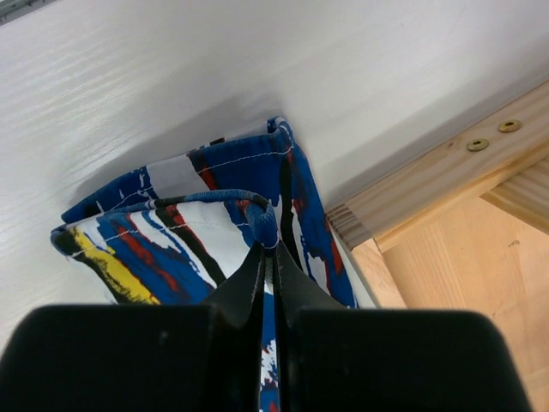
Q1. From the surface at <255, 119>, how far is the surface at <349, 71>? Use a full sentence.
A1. The real-world distance between the surface at <255, 119> and the surface at <349, 71> is approximately 65 mm.

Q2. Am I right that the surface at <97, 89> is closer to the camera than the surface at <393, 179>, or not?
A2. yes

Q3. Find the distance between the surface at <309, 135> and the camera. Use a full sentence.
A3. The surface at <309, 135> has a depth from the camera of 218 mm.

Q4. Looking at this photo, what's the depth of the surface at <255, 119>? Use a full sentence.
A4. The distance from the camera to the surface at <255, 119> is 207 mm.

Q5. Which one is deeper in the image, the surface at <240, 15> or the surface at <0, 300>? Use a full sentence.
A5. Measured from the camera, the farther of the surface at <0, 300> and the surface at <240, 15> is the surface at <0, 300>.

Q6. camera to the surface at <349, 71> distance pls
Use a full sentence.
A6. The photo places the surface at <349, 71> at a depth of 205 mm.

